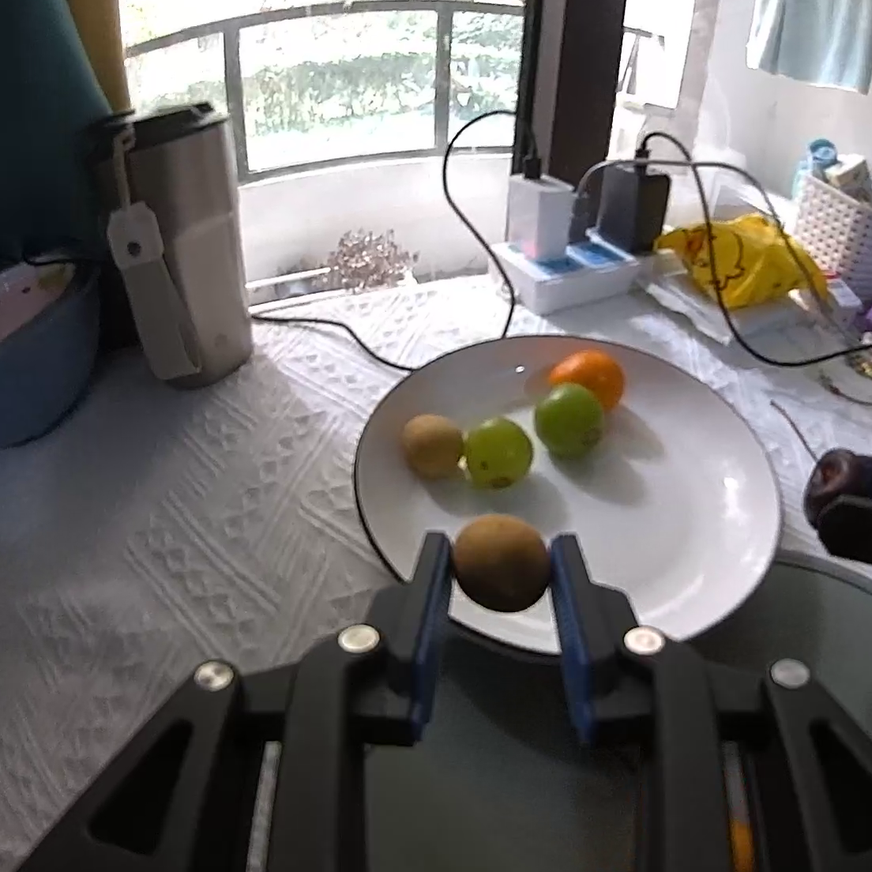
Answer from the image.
the on-screen vertical direction for getting the orange @ (x=594, y=370) to the white plate @ (x=673, y=509) is down
If the robot picked up the white plate @ (x=673, y=509), it would carry it to the small brown fruit @ (x=501, y=561) by moving it to the left in the frame.
The answer for where the orange @ (x=594, y=370) is vertically in the image relative to the small brown fruit @ (x=501, y=561) is up.
the small brown fruit @ (x=501, y=561) is the destination; in depth from the camera, the white plate @ (x=673, y=509) goes closer
Pushing the small brown fruit @ (x=501, y=561) to the orange @ (x=594, y=370) moves it, in depth from the camera, farther
